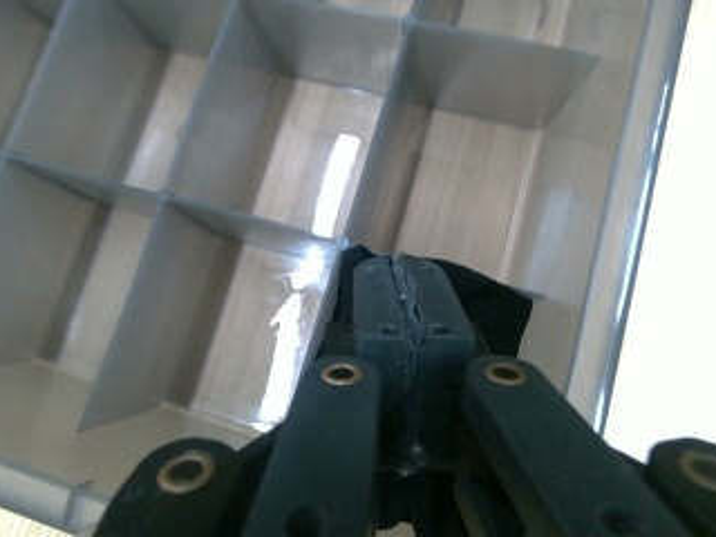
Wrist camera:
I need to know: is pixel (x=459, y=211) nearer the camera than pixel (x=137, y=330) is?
no
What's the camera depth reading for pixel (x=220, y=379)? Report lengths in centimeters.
around 19.1 cm
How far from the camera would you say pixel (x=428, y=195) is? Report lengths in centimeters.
around 19.8 cm
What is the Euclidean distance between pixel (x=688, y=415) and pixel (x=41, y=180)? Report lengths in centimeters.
around 25.0 cm
